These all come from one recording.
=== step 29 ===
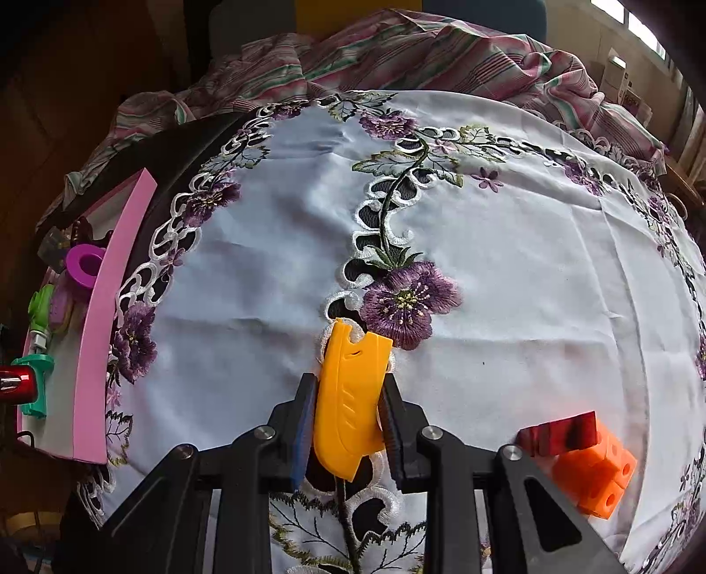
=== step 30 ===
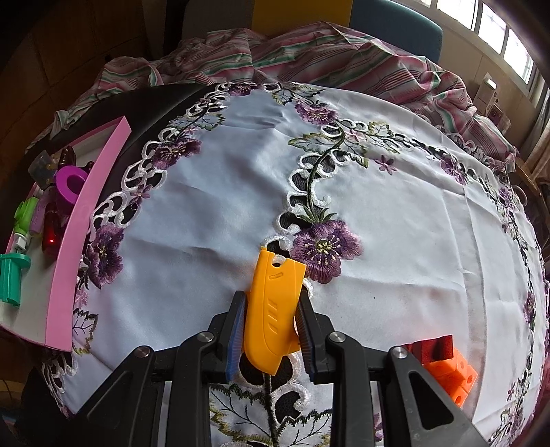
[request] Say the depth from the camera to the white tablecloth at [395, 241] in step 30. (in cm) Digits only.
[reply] 16.7
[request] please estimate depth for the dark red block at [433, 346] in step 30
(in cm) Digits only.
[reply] 8.8
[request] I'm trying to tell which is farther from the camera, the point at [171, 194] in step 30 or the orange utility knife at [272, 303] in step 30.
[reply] point at [171, 194] in step 30
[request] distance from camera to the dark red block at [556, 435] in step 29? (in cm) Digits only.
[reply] 7.8
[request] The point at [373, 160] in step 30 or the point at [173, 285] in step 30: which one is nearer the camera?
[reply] point at [173, 285] in step 30
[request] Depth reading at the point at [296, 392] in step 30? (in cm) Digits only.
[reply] 10.9
